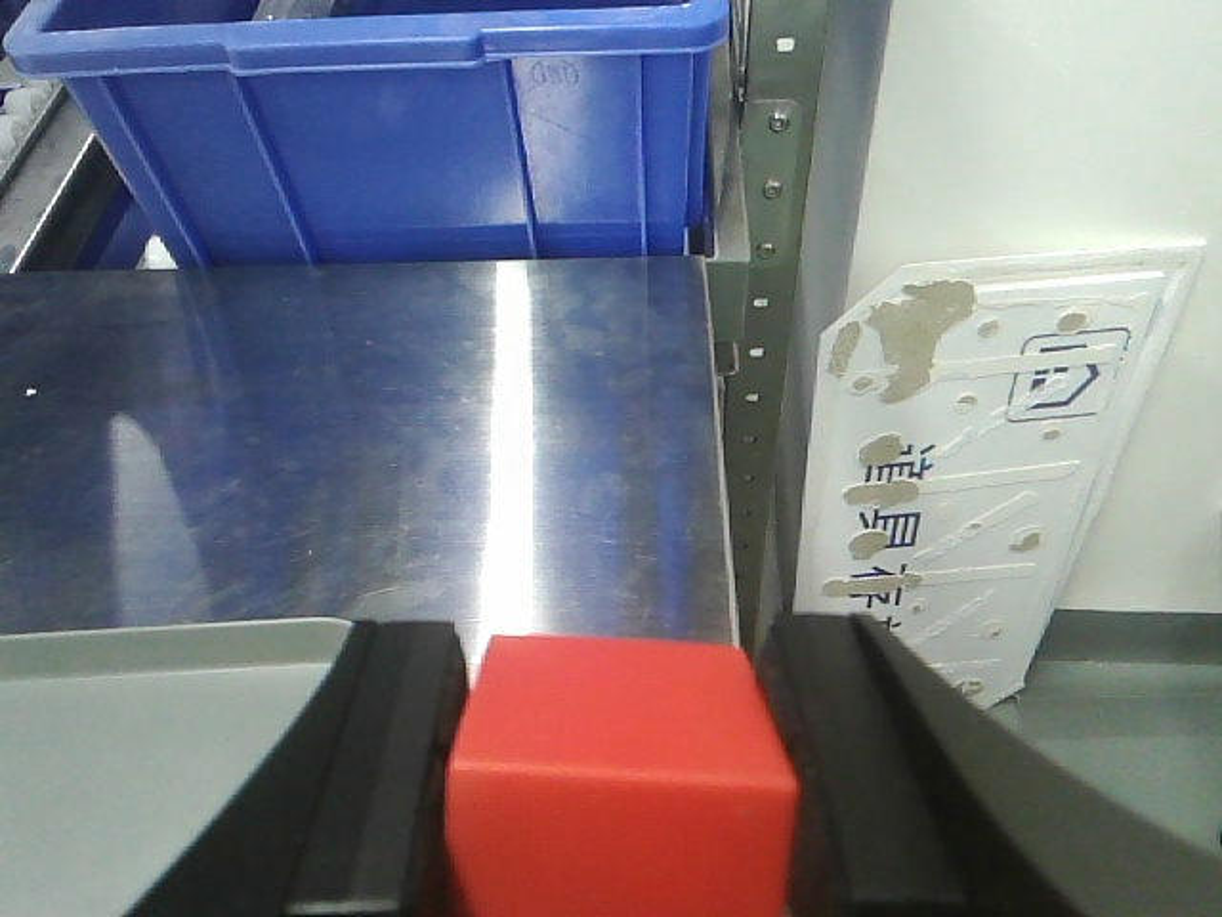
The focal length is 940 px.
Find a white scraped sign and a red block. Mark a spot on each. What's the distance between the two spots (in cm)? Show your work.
White scraped sign: pixel (982, 383), depth: about 87.8 cm
Red block: pixel (625, 784), depth: about 8.6 cm
Offset in the image plane: about 34.9 cm
Depth offset = 87.8 - 8.6 = 79.2 cm
Distance = sqrt(offset in the image plane^2 + depth offset^2) = sqrt(34.9^2 + 79.2^2) = 86.5 cm
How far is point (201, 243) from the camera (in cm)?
57.1
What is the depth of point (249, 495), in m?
0.432
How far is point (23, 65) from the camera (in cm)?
47.0
